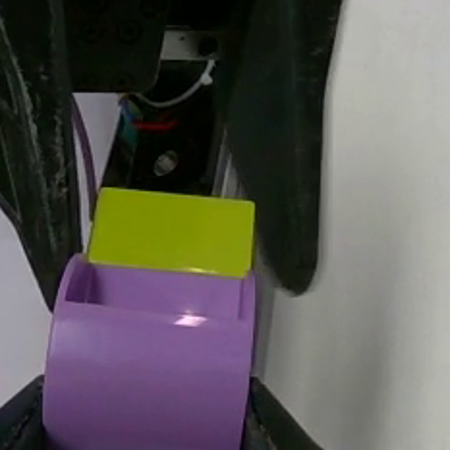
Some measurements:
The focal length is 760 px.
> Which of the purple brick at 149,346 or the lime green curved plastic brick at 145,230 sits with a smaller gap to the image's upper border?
the lime green curved plastic brick
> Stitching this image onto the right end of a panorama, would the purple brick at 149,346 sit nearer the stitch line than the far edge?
yes
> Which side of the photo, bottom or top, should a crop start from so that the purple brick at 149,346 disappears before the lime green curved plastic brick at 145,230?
bottom
